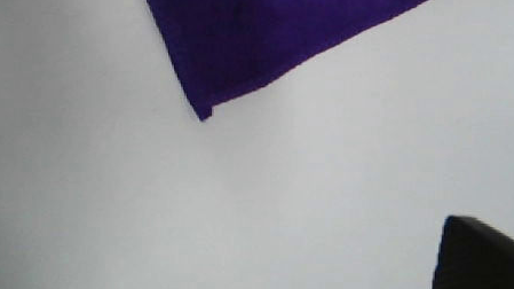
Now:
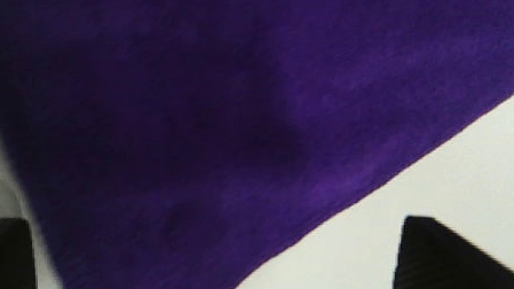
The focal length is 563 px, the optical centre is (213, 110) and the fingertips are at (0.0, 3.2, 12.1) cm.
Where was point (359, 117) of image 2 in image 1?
out of view
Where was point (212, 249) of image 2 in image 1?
[271, 34]
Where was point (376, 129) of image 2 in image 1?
out of view
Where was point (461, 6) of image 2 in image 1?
out of view
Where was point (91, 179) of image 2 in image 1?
out of view
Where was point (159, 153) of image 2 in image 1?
out of view
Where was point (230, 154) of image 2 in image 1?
out of view
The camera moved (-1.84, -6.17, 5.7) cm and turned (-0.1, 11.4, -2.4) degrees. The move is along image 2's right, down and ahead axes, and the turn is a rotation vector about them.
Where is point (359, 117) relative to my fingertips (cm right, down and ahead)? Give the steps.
In image 1: out of view, so can't triangulate
Estimated depth ≈ 16.3 cm
Right of the camera = (x − centre x) × depth / focal length = (359 − 213) × 16.3 / 563 = 4.2 cm
Down from the camera = (y − centre y) × depth / focal length = (117 − 110) × 16.3 / 563 = 0.2 cm
Offset = (right, down, depth) − fingertips = (4.2, 0.2, 16.3) − (0.0, 3.2, 12.1) = (4.2, -3.0, 4.2) cm
Would closing now pinch that exact spot? no
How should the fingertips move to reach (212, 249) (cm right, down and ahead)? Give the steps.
In image 1: (271, 34)
Lens distortion: small
With the camera's turn undone = (271, 34) rotated by (0.1, -11.4, 2.4) degrees = (162, 33)
Parallax in y = 33 − 249 = -216 px
Pixels from centre = 33 − 110 = -77 px
Depth = (focal length × move down − pixels from centre × move ahead) / parallax = (563 × (-6.17) − (-77) × 5.7) / (-216) = (-3473.71 − (-438.9)) / (-216) = -3034.81 / (-216) = 14.1 cm
Right of the camera = (x − centre x) × depth / focal length = (212 − 213) × 14.1 / 563 = 0.0 cm
Down from the camera = (y − centre y) × depth / focal length = (249 − 110) × 14.1 / 563 = 3.5 cm
Offset = (right, down, depth) − fingertips = (0.0, 3.5, 14.1) − (0.0, 3.2, 12.1) = (0.0, 0.3, 2.0) cm
Would closing now pinch that exact spot? no
